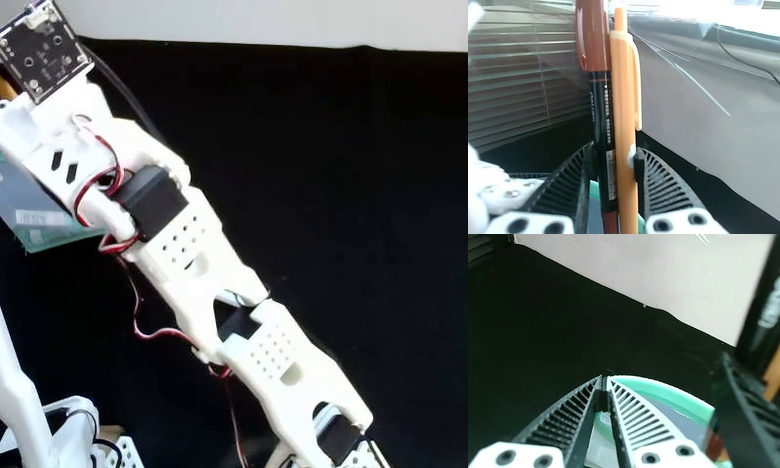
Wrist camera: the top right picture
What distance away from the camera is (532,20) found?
17.87 inches

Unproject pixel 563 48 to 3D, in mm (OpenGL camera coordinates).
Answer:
(-141, 155, -524)

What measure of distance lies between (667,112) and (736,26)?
0.210 meters

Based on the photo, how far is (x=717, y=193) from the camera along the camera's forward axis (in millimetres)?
425

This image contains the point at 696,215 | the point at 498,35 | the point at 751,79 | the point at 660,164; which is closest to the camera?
the point at 696,215

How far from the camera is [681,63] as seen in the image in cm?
38.6

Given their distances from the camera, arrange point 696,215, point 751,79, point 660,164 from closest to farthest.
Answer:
1. point 696,215
2. point 660,164
3. point 751,79

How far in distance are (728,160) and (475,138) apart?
20.63 inches

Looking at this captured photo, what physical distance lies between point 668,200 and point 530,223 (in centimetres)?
5.1

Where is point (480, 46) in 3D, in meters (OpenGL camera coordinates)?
(-0.269, 0.128, -0.420)

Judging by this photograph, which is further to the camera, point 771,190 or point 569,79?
point 569,79

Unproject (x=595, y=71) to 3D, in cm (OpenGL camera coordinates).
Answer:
(-1.4, 2.1, -11.0)

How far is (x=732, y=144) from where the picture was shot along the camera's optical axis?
37.2 centimetres

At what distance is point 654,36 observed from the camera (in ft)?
1.181

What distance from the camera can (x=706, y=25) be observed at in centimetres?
31.3

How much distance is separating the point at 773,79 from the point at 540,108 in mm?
485

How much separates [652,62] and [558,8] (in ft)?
0.761

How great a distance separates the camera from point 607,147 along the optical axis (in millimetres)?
120

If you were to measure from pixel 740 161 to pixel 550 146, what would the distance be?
1.407 feet

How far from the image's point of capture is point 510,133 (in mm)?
540

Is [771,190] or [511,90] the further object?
[511,90]

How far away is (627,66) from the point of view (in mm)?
111
